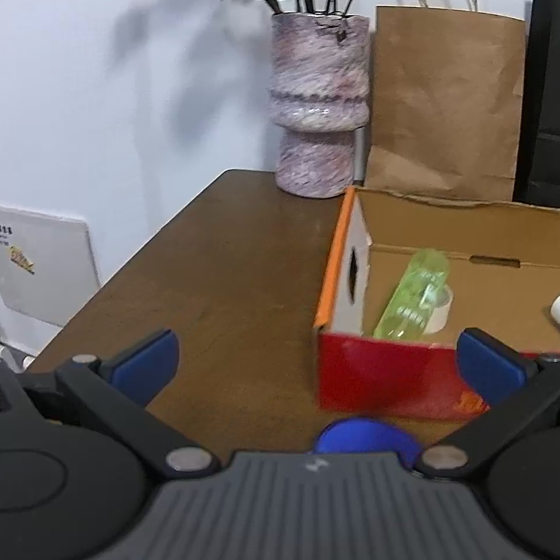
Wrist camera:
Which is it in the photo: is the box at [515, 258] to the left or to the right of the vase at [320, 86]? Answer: Right.
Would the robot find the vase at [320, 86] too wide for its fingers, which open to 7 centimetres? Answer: Yes.
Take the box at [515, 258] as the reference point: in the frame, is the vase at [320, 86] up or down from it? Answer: Up.
